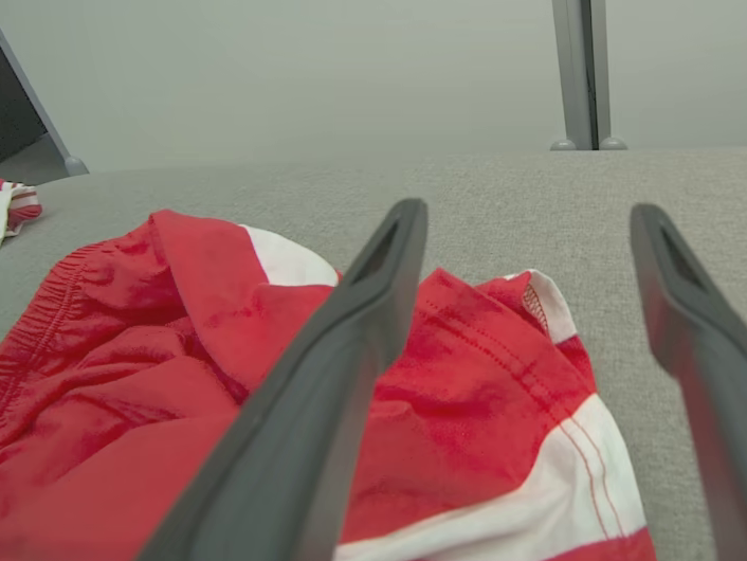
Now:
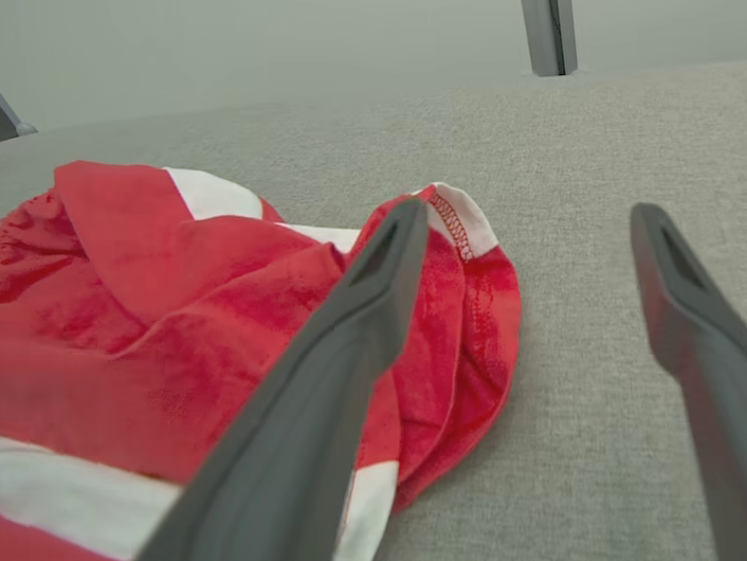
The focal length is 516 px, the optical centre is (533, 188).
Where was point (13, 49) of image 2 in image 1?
[72, 88]
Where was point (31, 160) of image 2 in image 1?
[89, 204]
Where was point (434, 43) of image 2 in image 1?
[473, 106]
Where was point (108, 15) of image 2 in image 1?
[166, 62]
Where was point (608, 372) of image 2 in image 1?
[658, 481]
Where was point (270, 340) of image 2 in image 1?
hidden
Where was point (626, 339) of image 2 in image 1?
[675, 447]
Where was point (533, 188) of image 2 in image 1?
[579, 275]
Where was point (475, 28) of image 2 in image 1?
[513, 93]
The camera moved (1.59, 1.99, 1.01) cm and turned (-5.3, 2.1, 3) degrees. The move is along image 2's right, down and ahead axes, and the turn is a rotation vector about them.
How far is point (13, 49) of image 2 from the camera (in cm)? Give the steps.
In image 1: (72, 88)
Lens distortion: too large to triangulate
Depth by eye: about 81.4 cm
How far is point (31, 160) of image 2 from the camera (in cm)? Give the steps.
In image 1: (89, 204)
Lens distortion: too large to triangulate
Depth by eye: about 43.3 cm
